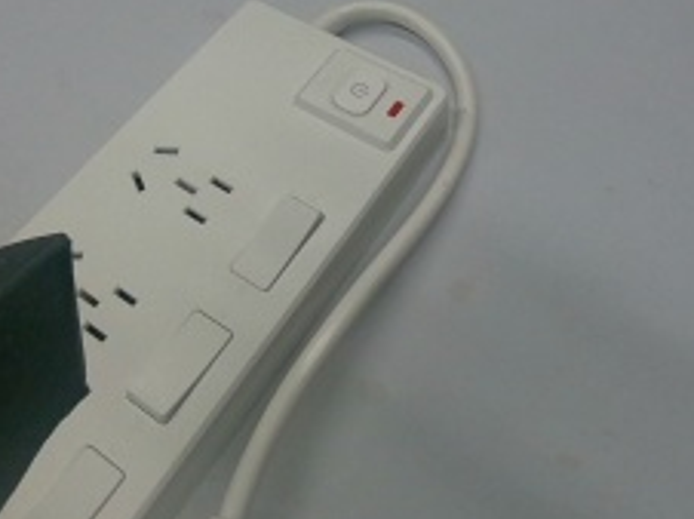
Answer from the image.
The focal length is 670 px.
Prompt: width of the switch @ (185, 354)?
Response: 14 mm

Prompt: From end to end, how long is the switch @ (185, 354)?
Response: 29 mm

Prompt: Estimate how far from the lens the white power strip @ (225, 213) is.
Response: 204 mm

